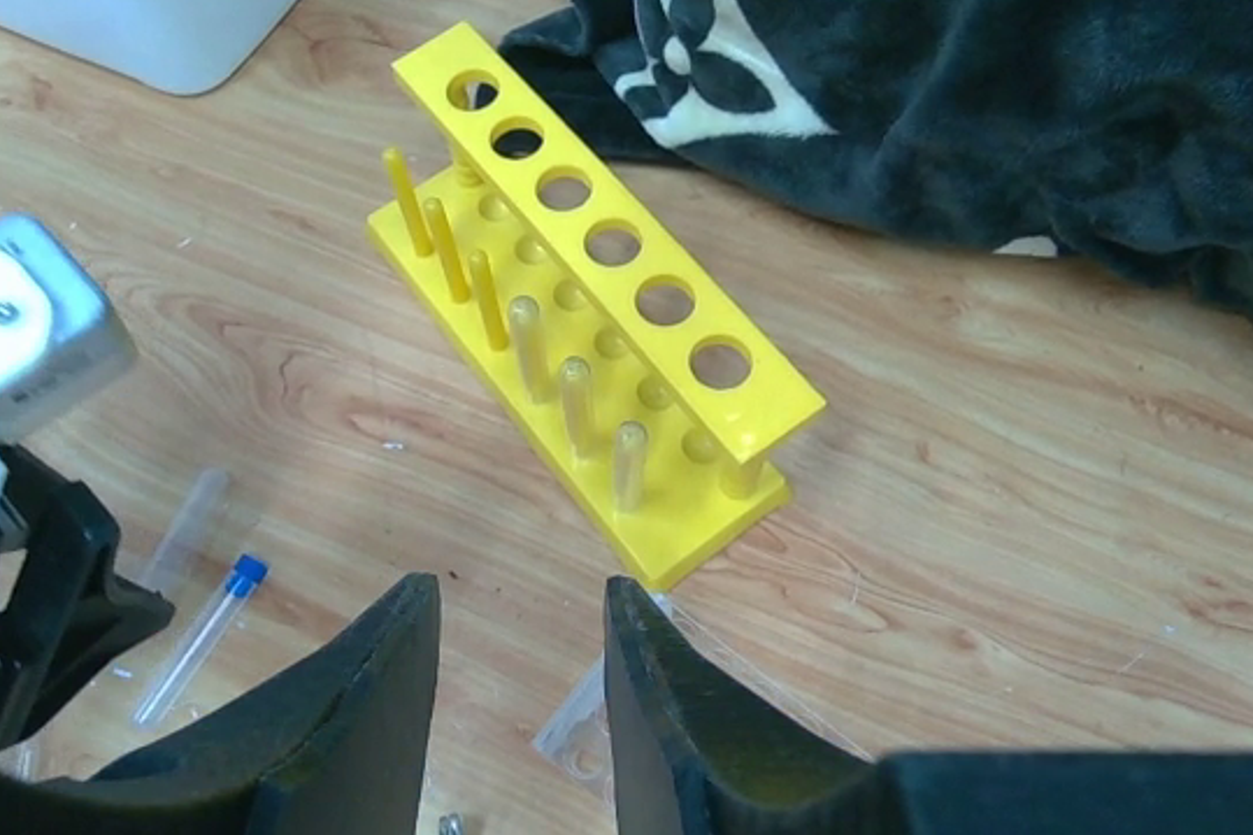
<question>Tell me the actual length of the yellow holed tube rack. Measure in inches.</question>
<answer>approximately 9.6 inches</answer>
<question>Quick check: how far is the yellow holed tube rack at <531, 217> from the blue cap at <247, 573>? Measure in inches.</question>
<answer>approximately 7.6 inches</answer>
